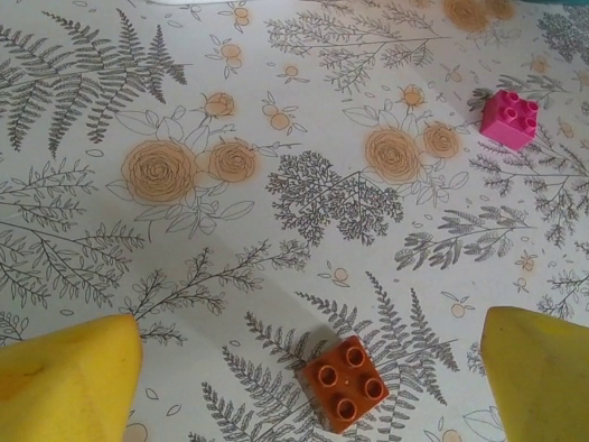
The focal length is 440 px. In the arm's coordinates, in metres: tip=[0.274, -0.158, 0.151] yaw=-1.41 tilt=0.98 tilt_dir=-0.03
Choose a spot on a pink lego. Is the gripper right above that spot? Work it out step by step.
Pink lego: pixel (508, 122)
Where the gripper would land: (234, 378)
Offset right in the picture ≈ 0.177 m
Offset up in the picture ≈ 0.161 m
Picture right, in the arm's axes = (cos(yaw), sin(yaw)) = (cos(-1.41), sin(-1.41)) = (0.160, -0.987)
Picture up, in the arm's axes = (-sin(yaw), cos(yaw)) = (0.987, 0.160)
Move = offset right × picture right + offset up × picture up = 0.177 × (0.160, -0.987) + 0.161 × (0.987, 0.160) = (0.187, -0.149) m
Target = tip + move = (0.274, -0.158) + (0.187, -0.149) = (0.461, -0.307) m
Length of the move = √(0.187² + (-0.149)²) = 0.239 m
Lined up (within 0.02 m)? 0.239 ≥ 0.02, so no
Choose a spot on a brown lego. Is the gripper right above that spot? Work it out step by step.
Brown lego: pixel (347, 385)
Where the gripper would land: (234, 378)
Offset right in the picture ≈ 0.049 m
Offset up in the picture ≈ -0.004 m
Picture right, in the arm's axes = (cos(yaw), sin(yaw)) = (cos(-1.41), sin(-1.41)) = (0.160, -0.987)
Picture up, in the arm's axes = (-sin(yaw), cos(yaw)) = (0.987, 0.160)
Move = offset right × picture right + offset up × picture up = 0.049 × (0.160, -0.987) + (-0.004) × (0.987, 0.160) = (0.004, -0.049) m
Target = tip + move = (0.274, -0.158) + (0.004, -0.049) = (0.278, -0.207) m
Length of the move = √(0.004² + (-0.049)²) = 0.049 m
Lined up (within 0.02 m)? 0.049 ≥ 0.02, so no
